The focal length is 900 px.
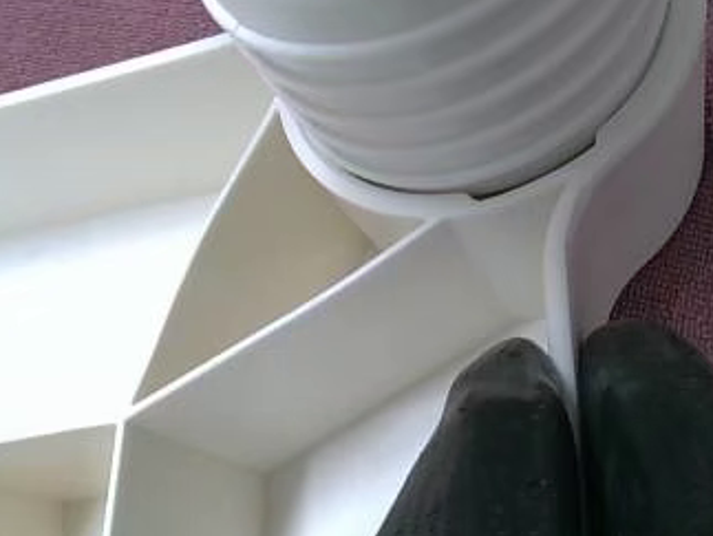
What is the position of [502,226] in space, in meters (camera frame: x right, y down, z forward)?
(0.017, -0.005, 0.101)

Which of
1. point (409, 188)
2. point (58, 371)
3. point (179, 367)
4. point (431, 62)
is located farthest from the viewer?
point (58, 371)

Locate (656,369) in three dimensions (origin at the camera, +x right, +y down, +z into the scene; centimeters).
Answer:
(2.6, 0.9, 7.5)

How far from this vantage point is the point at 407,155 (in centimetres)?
9.7

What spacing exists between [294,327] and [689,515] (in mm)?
64

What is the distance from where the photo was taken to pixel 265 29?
0.283 ft

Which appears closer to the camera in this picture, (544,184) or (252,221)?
(544,184)

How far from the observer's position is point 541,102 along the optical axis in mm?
90

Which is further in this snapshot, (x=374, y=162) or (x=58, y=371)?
(x=58, y=371)

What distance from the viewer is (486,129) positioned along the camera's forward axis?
0.092m

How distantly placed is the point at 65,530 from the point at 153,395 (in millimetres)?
45

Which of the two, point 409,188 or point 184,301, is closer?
point 409,188

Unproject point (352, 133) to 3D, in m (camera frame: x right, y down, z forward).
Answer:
(0.000, -0.014, 0.096)

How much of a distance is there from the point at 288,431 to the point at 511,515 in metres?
0.072

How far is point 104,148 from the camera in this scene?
0.170 meters

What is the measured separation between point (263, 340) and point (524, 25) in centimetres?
5.3

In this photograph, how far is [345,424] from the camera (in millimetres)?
132

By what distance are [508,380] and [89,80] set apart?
109 mm

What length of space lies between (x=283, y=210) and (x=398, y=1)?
59 mm

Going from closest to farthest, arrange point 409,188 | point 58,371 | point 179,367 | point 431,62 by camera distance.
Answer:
point 431,62
point 409,188
point 179,367
point 58,371

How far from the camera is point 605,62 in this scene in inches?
3.53

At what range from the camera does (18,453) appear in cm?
14.0

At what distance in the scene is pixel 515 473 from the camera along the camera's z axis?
2.59 inches
